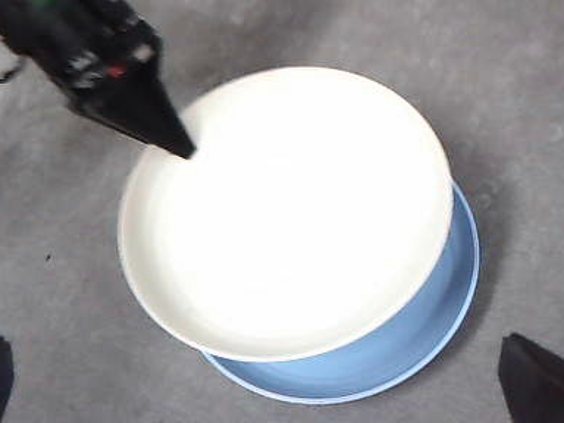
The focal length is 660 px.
Tell me if the white plate at pixel (281,206) is further right than the fingers. (yes/no)
Yes.
Tell me the gap between the fingertips and the blue plate at pixel (420,317). Tell me briefly.
Estimated at 12.0 in.
